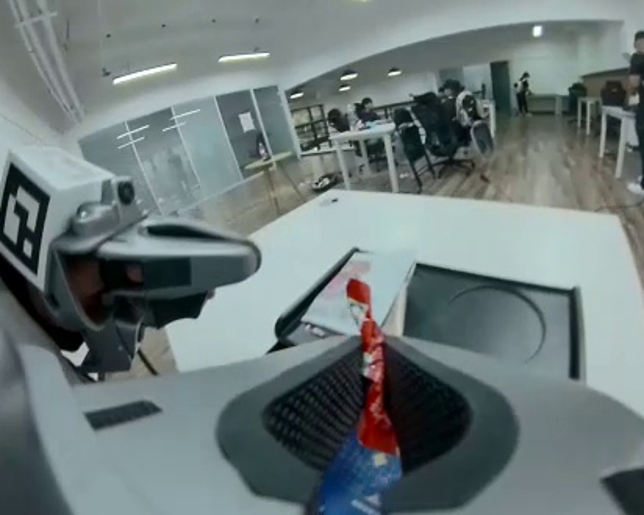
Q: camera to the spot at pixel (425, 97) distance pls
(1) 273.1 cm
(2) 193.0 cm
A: (2) 193.0 cm
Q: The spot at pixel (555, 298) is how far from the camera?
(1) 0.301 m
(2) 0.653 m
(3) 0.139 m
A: (3) 0.139 m
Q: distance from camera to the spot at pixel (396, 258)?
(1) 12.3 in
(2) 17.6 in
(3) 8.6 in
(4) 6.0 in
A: (3) 8.6 in
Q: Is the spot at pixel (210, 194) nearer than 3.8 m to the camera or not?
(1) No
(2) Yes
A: (1) No
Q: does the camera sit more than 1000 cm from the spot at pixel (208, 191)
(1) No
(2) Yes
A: (1) No
